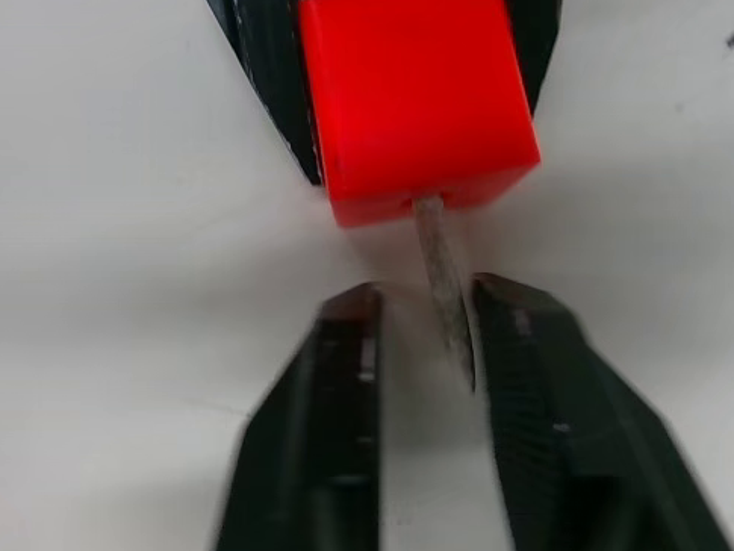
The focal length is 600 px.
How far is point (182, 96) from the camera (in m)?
0.10
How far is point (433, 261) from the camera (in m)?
0.10
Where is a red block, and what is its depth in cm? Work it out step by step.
Pixel: (412, 65)
Edges: (316, 112), (519, 78)
Span in the image = √((519 − 316)² + (112 − 78)²) = 206 px
Physical span ≈ 2.7 cm
Depth = focal length × physical span / span in the image = 600 × 2.7 / 206 = 7.9 cm
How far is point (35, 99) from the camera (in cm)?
10.5
